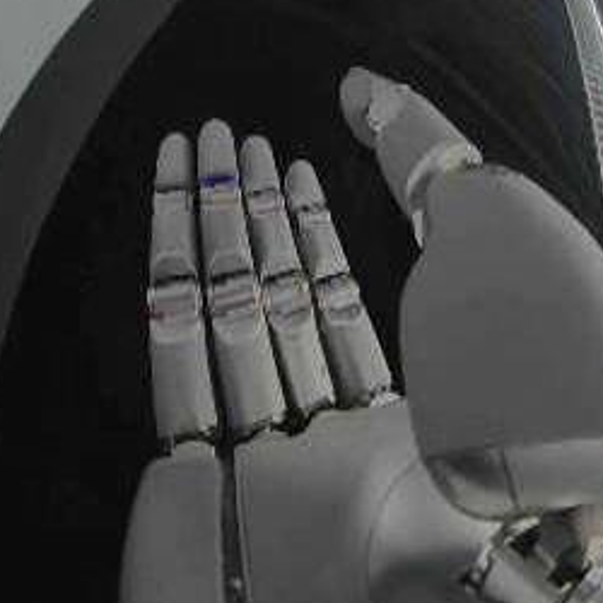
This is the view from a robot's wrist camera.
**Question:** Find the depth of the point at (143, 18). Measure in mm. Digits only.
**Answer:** 265

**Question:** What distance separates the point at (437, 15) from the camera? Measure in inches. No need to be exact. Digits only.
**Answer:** 35

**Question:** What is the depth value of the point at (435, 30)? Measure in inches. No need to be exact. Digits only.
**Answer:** 34

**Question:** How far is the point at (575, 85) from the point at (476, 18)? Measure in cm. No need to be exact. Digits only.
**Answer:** 99

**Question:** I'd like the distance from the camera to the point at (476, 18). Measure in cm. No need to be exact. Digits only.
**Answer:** 96

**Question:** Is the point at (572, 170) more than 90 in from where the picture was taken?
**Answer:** No.

